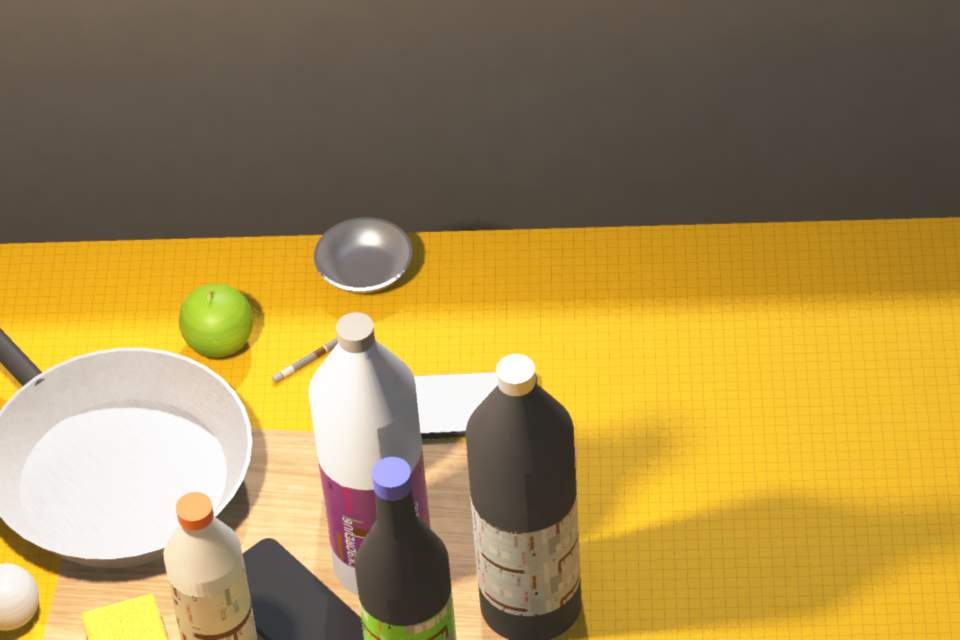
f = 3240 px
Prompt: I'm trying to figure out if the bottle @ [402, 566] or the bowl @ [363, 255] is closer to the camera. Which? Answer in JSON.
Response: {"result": "bottle"}

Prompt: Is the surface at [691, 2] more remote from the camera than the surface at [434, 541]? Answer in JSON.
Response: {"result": true}

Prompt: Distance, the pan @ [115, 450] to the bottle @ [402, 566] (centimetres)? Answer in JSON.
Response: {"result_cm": 46}

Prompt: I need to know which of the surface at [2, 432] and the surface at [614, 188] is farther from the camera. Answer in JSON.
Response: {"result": "surface at [614, 188]"}

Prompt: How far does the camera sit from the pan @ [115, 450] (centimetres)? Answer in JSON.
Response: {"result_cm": 293}

